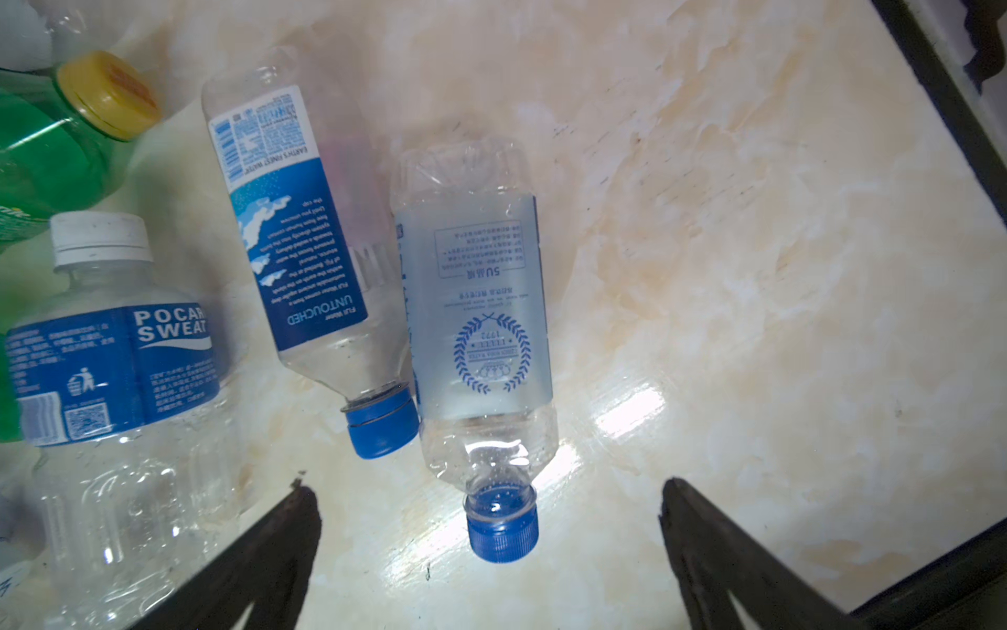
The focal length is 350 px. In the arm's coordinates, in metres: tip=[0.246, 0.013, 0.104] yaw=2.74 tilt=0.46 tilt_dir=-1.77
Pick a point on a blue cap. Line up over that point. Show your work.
Blue cap: at (383, 421)
Going straight down, the gripper lands at: (495, 437)
Error right in the image ≈ -0.049 m
Error up in the image ≈ 0.001 m
Image right, in the arm's axes = (cos(yaw), sin(yaw)) = (cos(2.74), sin(2.74)) = (-0.920, 0.391)
Image up, in the arm's axes = (-sin(yaw), cos(yaw)) = (-0.391, -0.920)
Move = error right · image right + error up · image up = -0.049 · (-0.920, 0.391) + 0.001 · (-0.391, -0.920) = (0.045, -0.020) m
Goal = tip + move = (0.246, 0.013) + (0.045, -0.020) = (0.291, -0.007) m
Length of the move = √(0.045² + (-0.020)²) = 0.049 m
Already lined up (within 0.02 m)? 0.049 ≥ 0.02, so no
